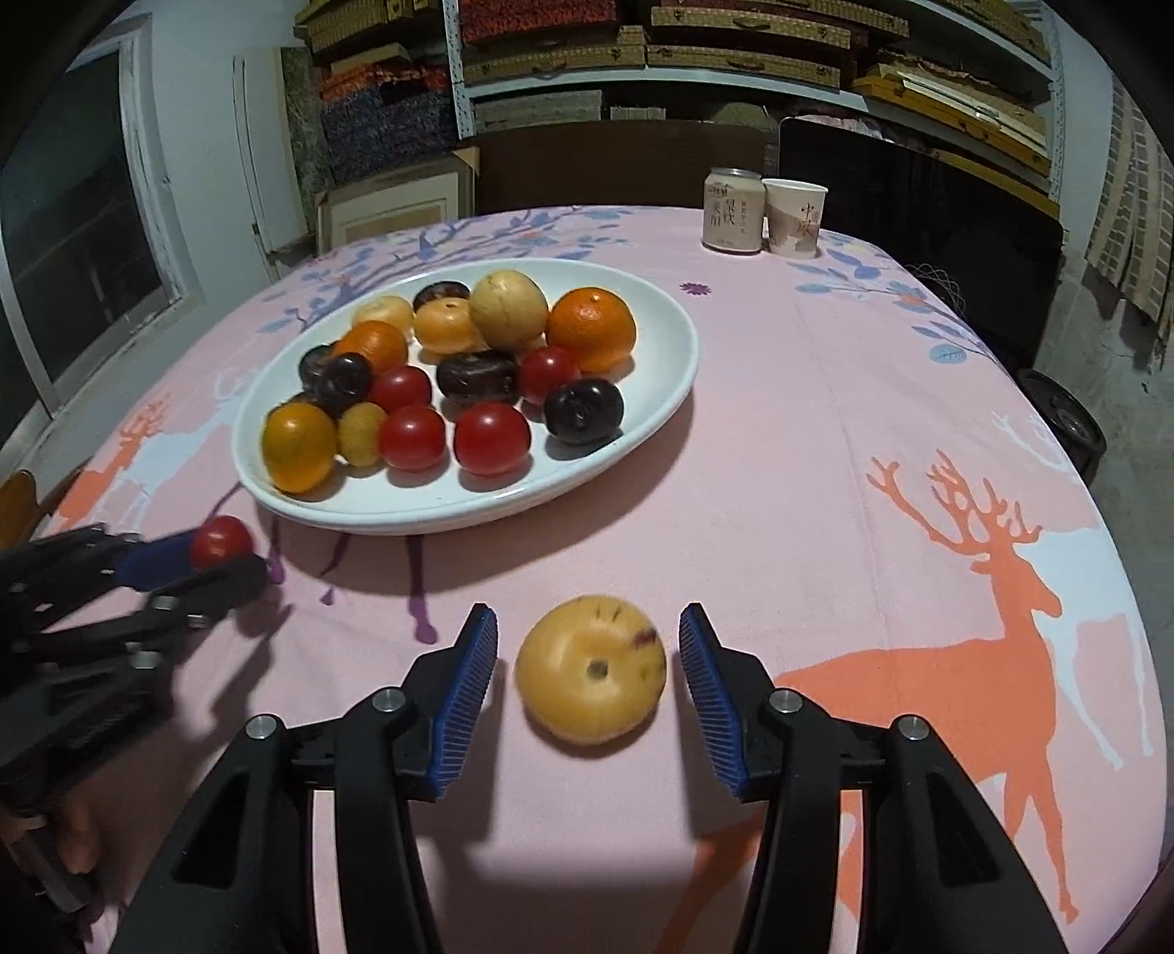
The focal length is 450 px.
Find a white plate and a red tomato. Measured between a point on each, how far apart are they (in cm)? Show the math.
White plate: pixel (389, 494), depth ≈ 18.1 cm
Red tomato: pixel (491, 439), depth ≈ 16.7 cm
Gap in the image plane ≈ 5.3 cm
Depth gap = 18.1 - 16.7 = 1.4 cm
Total distance = √(gap in the image plane² + depth gap²) = √(5.3² + 1.4²) = 5.5 cm
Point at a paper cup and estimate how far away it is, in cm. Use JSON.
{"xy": [792, 203], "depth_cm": 34.8}
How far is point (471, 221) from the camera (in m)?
0.544
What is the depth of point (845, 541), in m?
0.159
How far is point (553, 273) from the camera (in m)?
0.292
